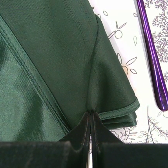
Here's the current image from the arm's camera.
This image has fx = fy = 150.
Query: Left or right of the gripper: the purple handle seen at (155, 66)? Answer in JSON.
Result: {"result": "right"}
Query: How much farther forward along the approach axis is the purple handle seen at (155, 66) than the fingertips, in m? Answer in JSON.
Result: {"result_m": 0.023}
